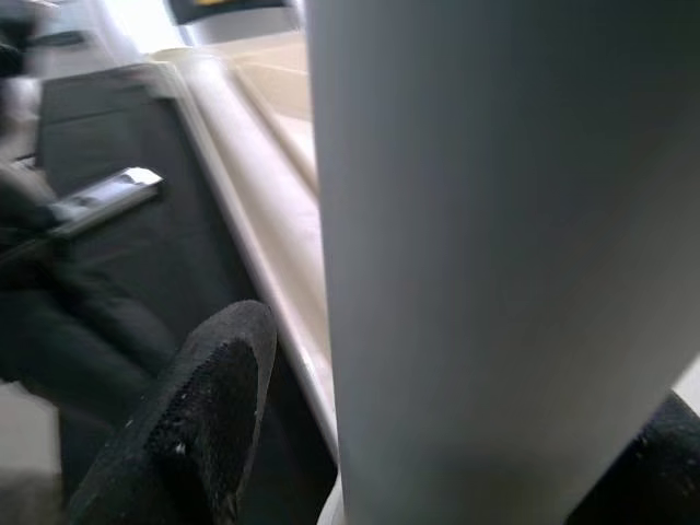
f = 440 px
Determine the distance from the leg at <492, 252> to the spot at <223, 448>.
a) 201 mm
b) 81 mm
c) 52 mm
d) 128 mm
c) 52 mm
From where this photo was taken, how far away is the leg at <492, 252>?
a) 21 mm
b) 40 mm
b) 40 mm
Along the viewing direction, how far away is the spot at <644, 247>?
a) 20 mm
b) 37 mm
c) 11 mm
b) 37 mm
